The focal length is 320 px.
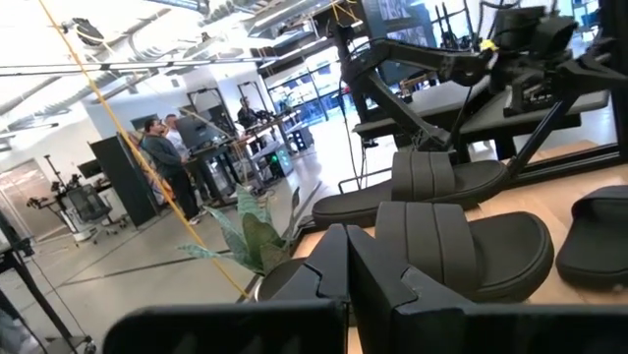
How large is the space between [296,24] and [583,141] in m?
5.254

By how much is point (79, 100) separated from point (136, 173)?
4.928 ft

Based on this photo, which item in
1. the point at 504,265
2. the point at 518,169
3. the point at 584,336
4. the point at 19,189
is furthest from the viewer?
the point at 19,189

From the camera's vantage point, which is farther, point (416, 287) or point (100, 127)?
point (100, 127)

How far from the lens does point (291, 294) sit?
0.199 feet

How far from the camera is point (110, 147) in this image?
484.8 cm

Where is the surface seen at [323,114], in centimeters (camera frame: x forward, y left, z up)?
(539.0, -16.6, 105.1)

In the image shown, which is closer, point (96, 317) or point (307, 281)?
point (307, 281)

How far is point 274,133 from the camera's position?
17.578ft

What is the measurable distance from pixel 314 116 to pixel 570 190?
492.5 cm

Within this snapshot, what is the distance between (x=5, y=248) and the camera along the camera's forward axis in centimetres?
201.7

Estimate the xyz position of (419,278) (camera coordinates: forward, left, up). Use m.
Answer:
(0.068, -0.023, -0.022)

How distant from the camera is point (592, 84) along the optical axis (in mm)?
463

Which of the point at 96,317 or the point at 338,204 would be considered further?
the point at 96,317

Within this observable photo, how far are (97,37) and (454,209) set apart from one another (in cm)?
514.8

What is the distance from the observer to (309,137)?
211.66 inches

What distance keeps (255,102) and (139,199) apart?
7.936 ft

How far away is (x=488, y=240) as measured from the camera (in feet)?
0.907

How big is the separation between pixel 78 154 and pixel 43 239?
1.408 metres

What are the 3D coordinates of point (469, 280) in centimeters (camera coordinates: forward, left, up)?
(22.9, -11.3, -7.6)

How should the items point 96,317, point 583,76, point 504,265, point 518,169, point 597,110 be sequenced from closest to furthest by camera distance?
point 504,265
point 583,76
point 518,169
point 597,110
point 96,317

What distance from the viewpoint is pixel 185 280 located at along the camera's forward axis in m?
2.922

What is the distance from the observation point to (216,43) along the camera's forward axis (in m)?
5.169
